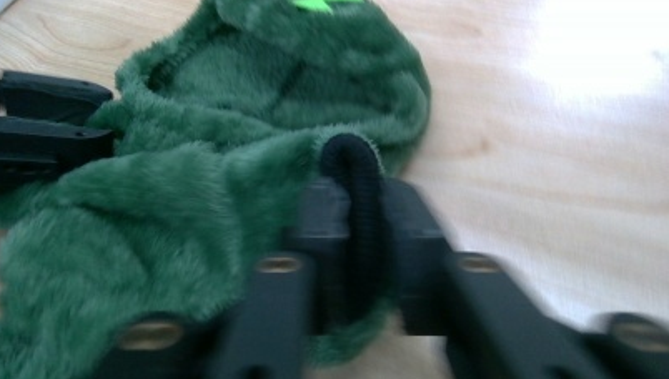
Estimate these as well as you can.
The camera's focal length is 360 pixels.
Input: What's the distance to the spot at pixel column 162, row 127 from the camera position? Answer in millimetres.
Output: Close to 137 mm.
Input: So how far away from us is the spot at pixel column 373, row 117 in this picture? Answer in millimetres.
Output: 137 mm, roughly.
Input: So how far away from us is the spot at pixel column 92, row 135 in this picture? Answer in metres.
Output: Estimated at 0.121 m.
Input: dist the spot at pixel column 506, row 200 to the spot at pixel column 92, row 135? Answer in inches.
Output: Just about 5.7 in.
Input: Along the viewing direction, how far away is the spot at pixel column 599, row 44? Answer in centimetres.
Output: I'd estimate 15.0 cm.
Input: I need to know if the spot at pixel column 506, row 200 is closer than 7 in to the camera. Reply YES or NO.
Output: YES.
